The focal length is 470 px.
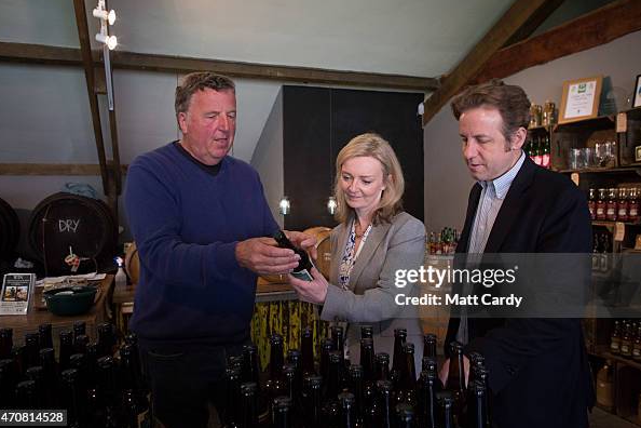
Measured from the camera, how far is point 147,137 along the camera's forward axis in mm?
5717

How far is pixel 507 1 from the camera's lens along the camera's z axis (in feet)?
15.2

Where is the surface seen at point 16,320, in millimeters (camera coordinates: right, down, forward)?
(-1684, 589, 2599)

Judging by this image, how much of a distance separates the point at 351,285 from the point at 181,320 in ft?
2.09

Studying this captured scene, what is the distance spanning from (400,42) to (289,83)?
1.33 m

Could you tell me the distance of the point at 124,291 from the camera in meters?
3.44

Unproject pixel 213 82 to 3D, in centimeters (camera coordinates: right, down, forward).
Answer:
(-38, -47, 166)

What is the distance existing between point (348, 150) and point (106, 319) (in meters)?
2.08

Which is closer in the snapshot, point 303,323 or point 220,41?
point 303,323

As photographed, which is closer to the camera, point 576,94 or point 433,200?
point 576,94

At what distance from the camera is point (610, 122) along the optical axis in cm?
384

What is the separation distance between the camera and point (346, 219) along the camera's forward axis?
2.04 m

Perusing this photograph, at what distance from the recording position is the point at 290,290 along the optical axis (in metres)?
3.53

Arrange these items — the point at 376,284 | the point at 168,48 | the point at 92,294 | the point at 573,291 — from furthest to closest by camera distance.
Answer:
the point at 168,48 → the point at 92,294 → the point at 376,284 → the point at 573,291

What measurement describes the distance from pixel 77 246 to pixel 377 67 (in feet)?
12.2

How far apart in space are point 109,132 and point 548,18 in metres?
5.08

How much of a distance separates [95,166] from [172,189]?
481cm

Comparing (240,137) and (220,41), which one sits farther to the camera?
(240,137)

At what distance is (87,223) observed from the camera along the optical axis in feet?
15.0

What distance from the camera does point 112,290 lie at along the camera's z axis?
350 centimetres

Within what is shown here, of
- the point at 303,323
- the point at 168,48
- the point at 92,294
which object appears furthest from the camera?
the point at 168,48

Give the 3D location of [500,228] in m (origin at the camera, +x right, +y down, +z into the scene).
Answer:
(0.59, 0.05, 1.53)

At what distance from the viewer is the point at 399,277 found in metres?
1.70
